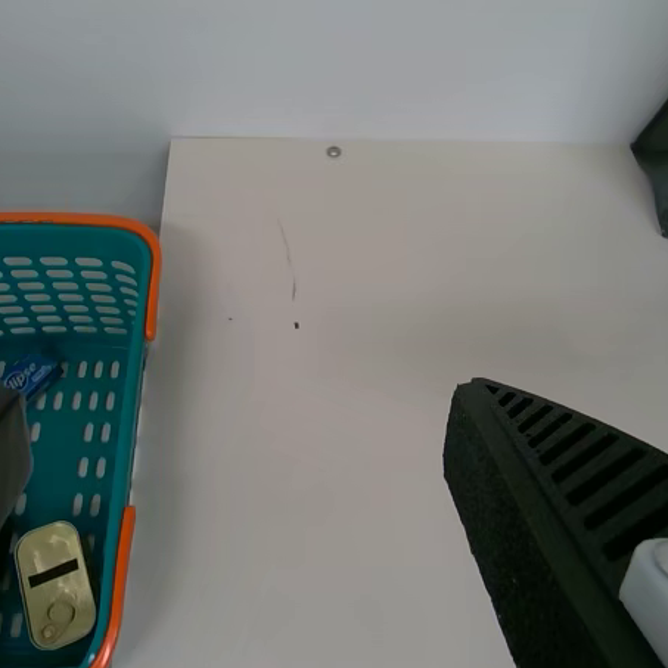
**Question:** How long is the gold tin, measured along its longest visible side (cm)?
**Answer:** 10.1 centimetres

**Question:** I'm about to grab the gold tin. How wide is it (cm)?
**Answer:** 5.8 centimetres

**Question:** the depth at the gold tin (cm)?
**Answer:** 48.7 centimetres

